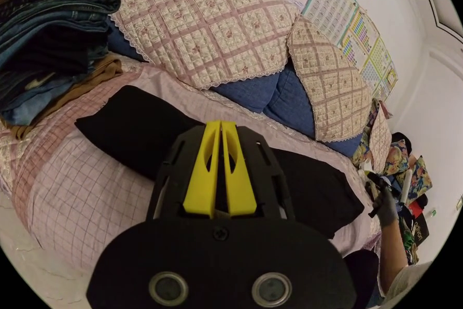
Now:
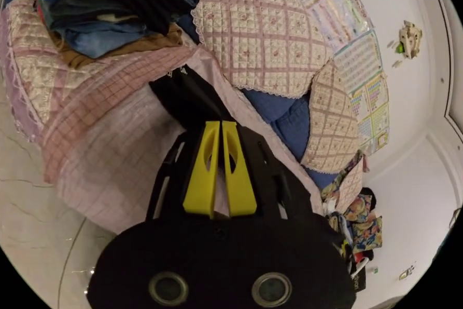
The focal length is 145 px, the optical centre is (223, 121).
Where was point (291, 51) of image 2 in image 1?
[246, 24]
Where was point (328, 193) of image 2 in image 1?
[360, 158]
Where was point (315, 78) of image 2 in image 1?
[289, 42]
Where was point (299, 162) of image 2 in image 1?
[314, 139]
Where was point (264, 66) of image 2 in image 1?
[222, 53]
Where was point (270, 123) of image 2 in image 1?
[263, 112]
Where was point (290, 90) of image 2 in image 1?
[265, 67]
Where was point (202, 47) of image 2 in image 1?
[149, 64]
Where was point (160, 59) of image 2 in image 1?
[94, 97]
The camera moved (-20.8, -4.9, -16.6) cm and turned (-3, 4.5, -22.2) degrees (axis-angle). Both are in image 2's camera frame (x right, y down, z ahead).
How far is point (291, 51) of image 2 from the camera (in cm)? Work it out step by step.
In image 1: (246, 24)
Lens distortion: too large to triangulate
Depth by eye ≈ 101.8 cm
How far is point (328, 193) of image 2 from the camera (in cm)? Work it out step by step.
In image 1: (360, 158)
Lens distortion: too large to triangulate
Depth by eye ≈ 182.5 cm
